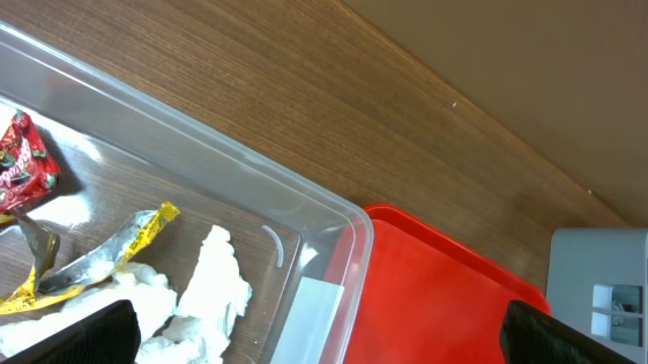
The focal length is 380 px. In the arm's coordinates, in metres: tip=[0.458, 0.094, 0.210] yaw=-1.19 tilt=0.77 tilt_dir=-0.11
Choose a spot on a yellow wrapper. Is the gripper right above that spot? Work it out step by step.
Yellow wrapper: pixel (104, 250)
Where the gripper would land: (206, 284)
Error right in the picture ≈ -0.066 m
Error up in the picture ≈ 0.022 m
Picture right, in the arm's axes = (cos(yaw), sin(yaw)) = (cos(-1.19), sin(-1.19)) = (0.372, -0.928)
Picture up, in the arm's axes = (-sin(yaw), cos(yaw)) = (0.928, 0.372)
Move = error right * picture right + error up * picture up = -0.066 * (0.372, -0.928) + 0.022 * (0.928, 0.372) = (-0.004, 0.069) m
Target = tip + move = (0.458, 0.094) + (-0.004, 0.069) = (0.454, 0.163) m
Distance to move = sqrt((-0.004)^2 + 0.069^2) = 0.069 m
Lined up (within 0.02 m)? 0.069 >= 0.02, so no
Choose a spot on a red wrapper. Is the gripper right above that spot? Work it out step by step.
Red wrapper: pixel (0, 168)
Where the gripper would land: (206, 284)
Error right in the picture ≈ -0.130 m
Error up in the picture ≈ 0.071 m
Picture right, in the arm's axes = (cos(yaw), sin(yaw)) = (cos(-1.19), sin(-1.19)) = (0.372, -0.928)
Picture up, in the arm's axes = (-sin(yaw), cos(yaw)) = (0.928, 0.372)
Move = error right * picture right + error up * picture up = -0.130 * (0.372, -0.928) + 0.071 * (0.928, 0.372) = (0.018, 0.147) m
Target = tip + move = (0.458, 0.094) + (0.018, 0.147) = (0.476, 0.241) m
Distance to move = sqrt(0.018^2 + 0.147^2) = 0.148 m
Lined up (within 0.02 m)? 0.148 >= 0.02, so no
